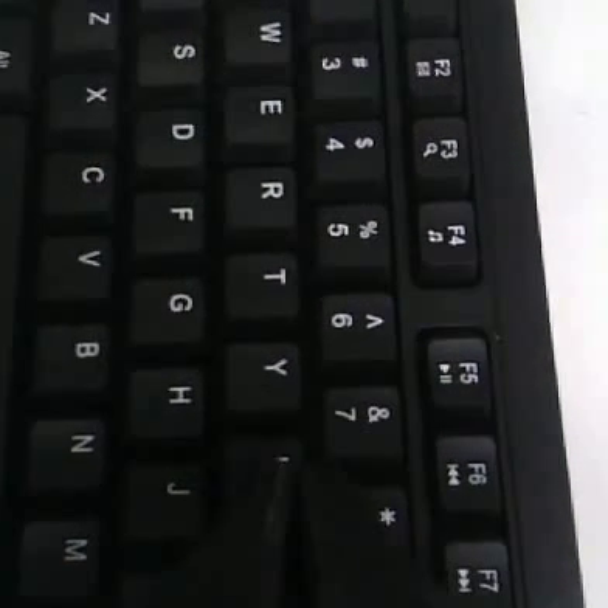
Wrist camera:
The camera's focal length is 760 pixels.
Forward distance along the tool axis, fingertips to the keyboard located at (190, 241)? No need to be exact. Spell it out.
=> Five centimetres.
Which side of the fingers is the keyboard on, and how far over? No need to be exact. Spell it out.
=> Left by two centimetres.
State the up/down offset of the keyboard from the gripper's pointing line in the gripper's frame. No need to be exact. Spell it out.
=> Up by four centimetres.
